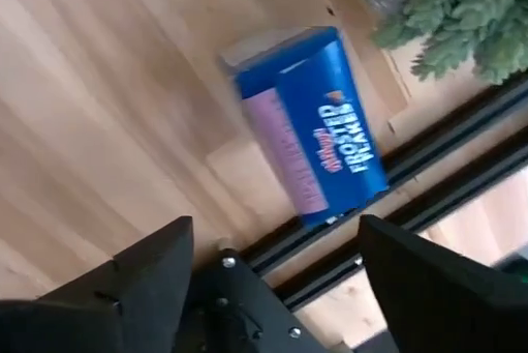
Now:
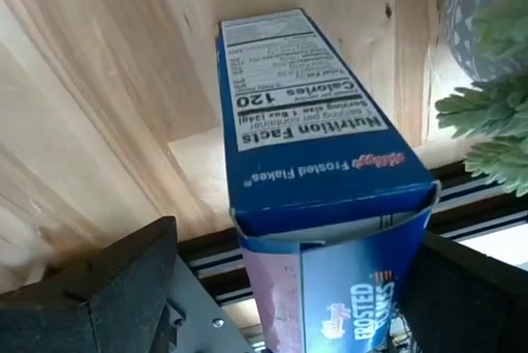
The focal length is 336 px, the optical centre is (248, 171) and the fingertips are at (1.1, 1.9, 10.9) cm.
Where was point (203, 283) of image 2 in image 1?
[271, 287]
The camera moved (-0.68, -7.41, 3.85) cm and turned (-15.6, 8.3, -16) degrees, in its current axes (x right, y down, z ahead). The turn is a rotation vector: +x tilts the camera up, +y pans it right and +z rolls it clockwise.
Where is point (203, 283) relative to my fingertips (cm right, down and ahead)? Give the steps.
In image 1: (271, 287)
Lens distortion: small
With the camera's turn undone = (271, 287) rotated by (15.6, -8.3, 16) degrees = (204, 188)
Disparity in y = 188 - 283 = -95 px
Pixels from centre = 188 - 171 = 17 px
Depth = (focal length * move down - pixels from centre * move ahead) / disparity = (336 * (-7.41) - 17 * 3.85) / (-95) = (-2489.76 - 65.45) / (-95) = -2555.21 / (-95) = 26.9 cm
Right of the camera = (x - centre x) * depth / focal length = (203 - 248) * 26.9 / 336 = -3.6 cm
Down from the camera = (y - centre y) * depth / focal length = (283 - 171) * 26.9 / 336 = 9.0 cm
From the fingertips = (right, down, depth) - fingertips = (-3.6, 9.0, 26.9) - (1.1, 1.9, 10.9) = (-4.7, 7.1, 16.0) cm
Between the fingers? no
